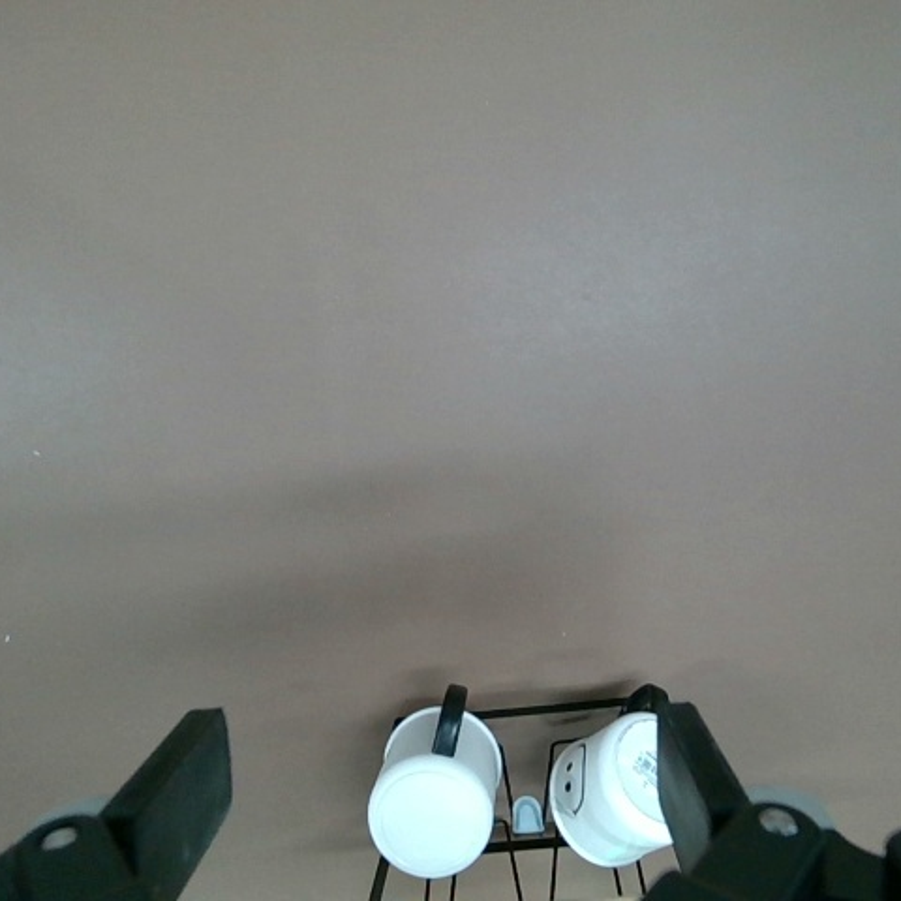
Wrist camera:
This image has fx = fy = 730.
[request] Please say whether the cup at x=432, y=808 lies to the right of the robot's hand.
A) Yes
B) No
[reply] B
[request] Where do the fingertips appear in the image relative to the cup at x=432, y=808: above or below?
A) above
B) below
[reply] A
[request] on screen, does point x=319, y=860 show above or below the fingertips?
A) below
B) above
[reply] A
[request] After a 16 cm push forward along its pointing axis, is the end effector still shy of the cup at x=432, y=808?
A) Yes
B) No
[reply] A
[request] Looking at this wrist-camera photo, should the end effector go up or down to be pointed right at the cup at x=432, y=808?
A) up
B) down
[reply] B
